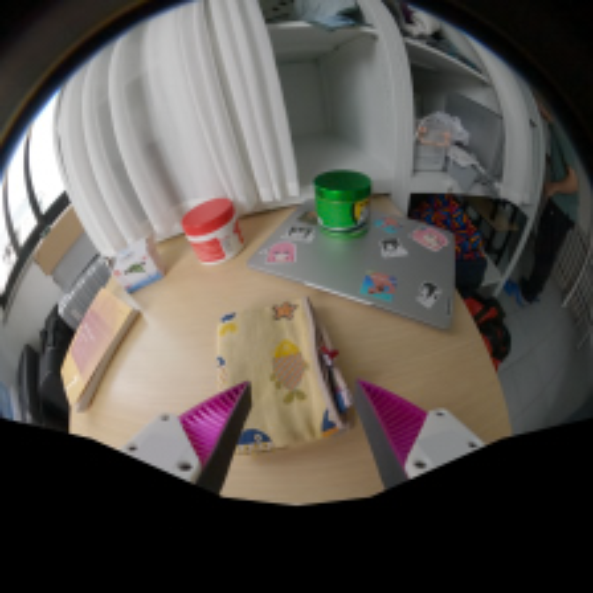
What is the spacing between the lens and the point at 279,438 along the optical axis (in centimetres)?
18.6

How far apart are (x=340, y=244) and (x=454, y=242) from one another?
208 millimetres

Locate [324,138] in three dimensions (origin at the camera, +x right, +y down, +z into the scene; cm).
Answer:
(10.5, -60.3, 73.8)

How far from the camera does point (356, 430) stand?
7.91 inches

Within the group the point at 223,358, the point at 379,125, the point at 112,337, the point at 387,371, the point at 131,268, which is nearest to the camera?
the point at 387,371

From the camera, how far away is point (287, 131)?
12.69 inches

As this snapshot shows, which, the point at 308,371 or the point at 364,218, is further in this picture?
the point at 364,218

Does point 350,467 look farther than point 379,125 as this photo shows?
No

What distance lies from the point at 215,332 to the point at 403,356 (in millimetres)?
245

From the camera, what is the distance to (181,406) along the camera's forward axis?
23.8 centimetres

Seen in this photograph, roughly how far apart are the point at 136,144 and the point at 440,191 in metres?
0.691

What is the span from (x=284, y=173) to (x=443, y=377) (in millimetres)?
409

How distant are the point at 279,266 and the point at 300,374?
0.173 m

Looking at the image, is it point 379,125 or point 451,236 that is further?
point 379,125

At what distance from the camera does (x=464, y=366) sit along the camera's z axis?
0.708ft

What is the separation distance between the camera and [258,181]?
38.3 cm

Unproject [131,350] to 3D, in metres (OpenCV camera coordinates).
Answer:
(-0.275, 0.091, 0.302)

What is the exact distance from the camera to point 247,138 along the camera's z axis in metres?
0.319

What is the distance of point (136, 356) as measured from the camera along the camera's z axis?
0.966 feet

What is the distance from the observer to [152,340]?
1.018ft

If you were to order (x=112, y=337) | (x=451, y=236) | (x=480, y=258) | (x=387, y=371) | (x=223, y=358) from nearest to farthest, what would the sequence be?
(x=387, y=371), (x=223, y=358), (x=112, y=337), (x=451, y=236), (x=480, y=258)

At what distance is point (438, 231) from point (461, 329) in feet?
0.636

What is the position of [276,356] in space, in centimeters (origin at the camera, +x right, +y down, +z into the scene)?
(-2.2, 6.7, 25.1)
